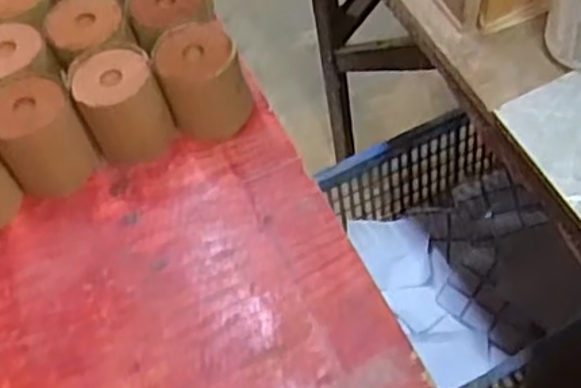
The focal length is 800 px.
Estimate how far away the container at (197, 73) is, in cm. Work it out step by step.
Edge pixels: (182, 24), (224, 139)
Actual span ≈ 13.4 cm
Apparent span = √((224 − 182)² + (139 − 24)²) = 122 px
Distance = focal length × actual span ÷ apparent span = 800 × 13.4 ÷ 122 = 87.9 cm
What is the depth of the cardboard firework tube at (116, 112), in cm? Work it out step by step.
Edge pixels: (101, 49), (148, 161)
Actual span ≈ 13.0 cm
Apparent span = √((148 − 101)² + (161 − 49)²) = 121 px
Distance = focal length × actual span ÷ apparent span = 800 × 13.0 ÷ 121 = 86.0 cm
